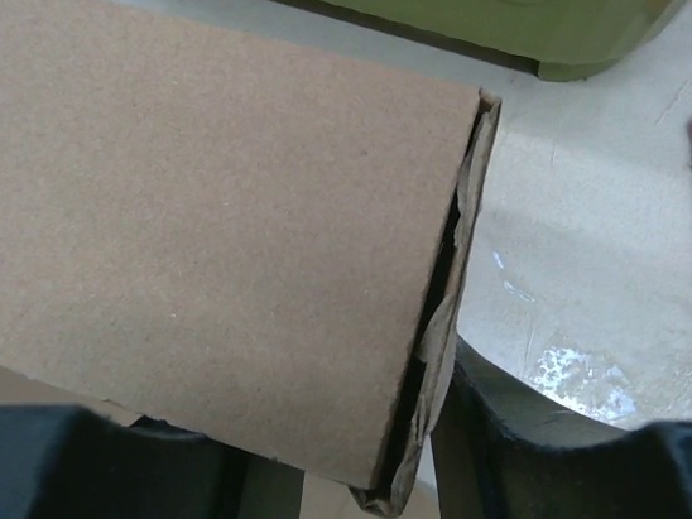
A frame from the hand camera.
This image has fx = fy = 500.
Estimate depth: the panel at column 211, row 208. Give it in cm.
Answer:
7.3 centimeters
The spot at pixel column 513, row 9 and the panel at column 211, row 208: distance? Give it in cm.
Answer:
21.0 centimeters
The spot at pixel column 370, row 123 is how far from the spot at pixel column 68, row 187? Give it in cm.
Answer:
4.6 centimeters
